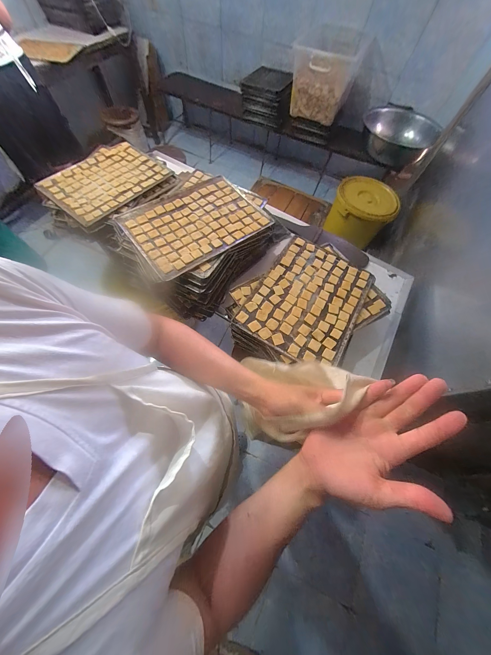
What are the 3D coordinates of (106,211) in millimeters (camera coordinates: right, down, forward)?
(-545, -458, 856)

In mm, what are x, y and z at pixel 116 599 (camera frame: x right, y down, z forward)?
(-94, 199, 159)

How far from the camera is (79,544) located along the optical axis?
0.152 meters

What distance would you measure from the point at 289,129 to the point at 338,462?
8.817 ft

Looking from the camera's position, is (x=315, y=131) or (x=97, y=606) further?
(x=315, y=131)

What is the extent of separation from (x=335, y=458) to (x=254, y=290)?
0.535 m

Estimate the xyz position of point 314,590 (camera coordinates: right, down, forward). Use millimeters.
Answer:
(357, 1355, 1123)

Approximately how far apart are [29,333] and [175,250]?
0.574m

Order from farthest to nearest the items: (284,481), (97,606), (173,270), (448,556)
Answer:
(448,556) > (173,270) > (284,481) > (97,606)

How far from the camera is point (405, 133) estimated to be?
6.372 ft

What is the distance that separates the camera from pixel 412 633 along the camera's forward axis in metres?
1.015

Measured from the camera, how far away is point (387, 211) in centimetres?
156.5

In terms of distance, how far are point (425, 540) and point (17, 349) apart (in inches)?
77.02

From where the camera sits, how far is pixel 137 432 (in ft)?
0.808

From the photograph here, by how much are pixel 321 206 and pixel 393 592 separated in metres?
2.729

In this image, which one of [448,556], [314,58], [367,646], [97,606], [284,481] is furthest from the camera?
[314,58]

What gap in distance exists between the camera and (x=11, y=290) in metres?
0.190

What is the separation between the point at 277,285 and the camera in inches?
28.75

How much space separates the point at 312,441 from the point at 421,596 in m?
1.627

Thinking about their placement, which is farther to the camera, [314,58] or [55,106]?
[314,58]

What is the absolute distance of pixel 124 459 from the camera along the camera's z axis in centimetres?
20.6

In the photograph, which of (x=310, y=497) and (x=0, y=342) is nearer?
(x=0, y=342)

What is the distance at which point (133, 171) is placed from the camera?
964 mm
